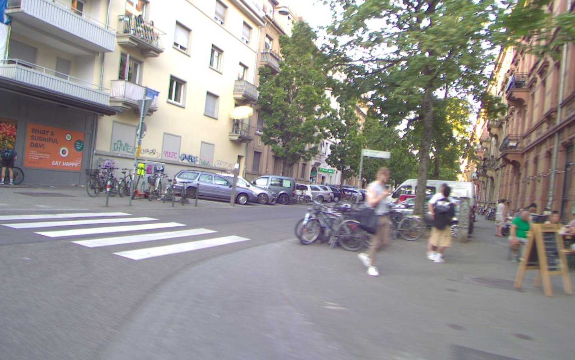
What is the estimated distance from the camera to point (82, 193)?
51.8 ft

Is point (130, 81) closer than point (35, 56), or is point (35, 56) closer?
point (35, 56)

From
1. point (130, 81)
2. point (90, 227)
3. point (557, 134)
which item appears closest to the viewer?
point (90, 227)

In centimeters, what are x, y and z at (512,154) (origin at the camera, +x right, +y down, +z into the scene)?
(1324, -144, 2358)

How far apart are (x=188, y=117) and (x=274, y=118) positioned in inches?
236

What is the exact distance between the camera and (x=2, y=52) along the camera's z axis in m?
15.0

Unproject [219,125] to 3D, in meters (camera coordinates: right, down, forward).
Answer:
(-5.09, -3.89, 29.52)

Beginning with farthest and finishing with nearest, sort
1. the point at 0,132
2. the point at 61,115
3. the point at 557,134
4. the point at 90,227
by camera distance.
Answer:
the point at 61,115
the point at 557,134
the point at 0,132
the point at 90,227

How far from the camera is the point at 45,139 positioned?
16.8 m

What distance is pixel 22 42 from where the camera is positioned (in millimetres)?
16941

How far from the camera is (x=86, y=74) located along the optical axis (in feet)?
62.7

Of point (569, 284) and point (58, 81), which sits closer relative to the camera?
point (569, 284)

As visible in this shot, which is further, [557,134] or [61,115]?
[61,115]

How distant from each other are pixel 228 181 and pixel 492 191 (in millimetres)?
27202

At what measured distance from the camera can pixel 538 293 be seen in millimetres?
6675

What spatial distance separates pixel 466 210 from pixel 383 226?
7748mm

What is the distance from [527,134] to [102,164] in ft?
75.2

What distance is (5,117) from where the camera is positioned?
15261 mm

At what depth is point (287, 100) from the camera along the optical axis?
104ft

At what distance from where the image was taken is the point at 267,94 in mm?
27905

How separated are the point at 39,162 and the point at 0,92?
119 inches

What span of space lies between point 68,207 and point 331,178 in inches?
1928

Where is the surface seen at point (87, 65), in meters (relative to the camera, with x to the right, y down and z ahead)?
(-9.73, -5.32, 19.12)
